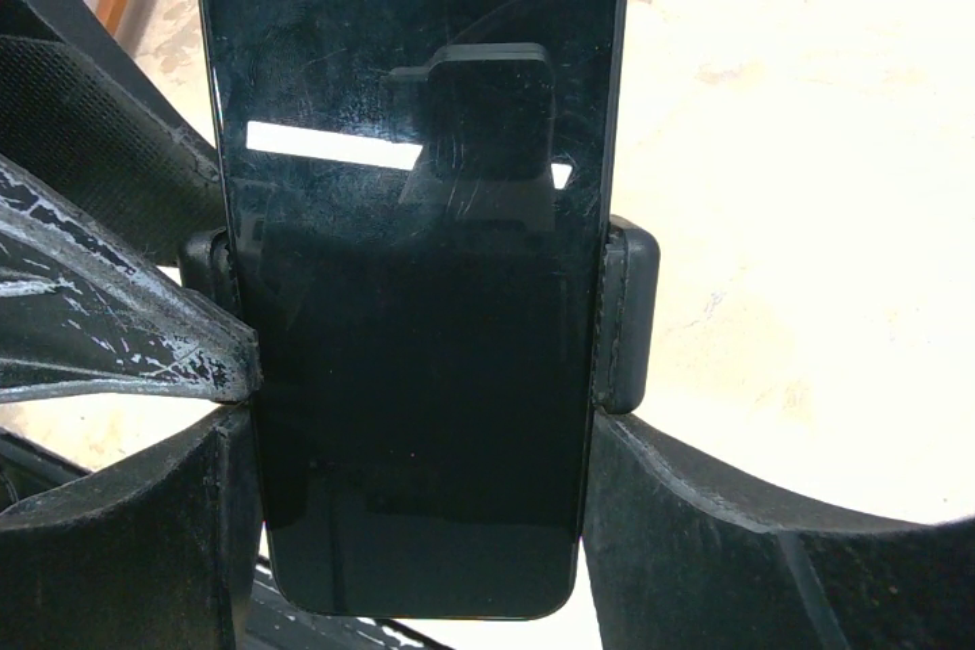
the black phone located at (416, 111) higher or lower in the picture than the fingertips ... higher
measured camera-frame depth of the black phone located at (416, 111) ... 10.2 centimeters
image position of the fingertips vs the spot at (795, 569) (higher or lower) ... higher
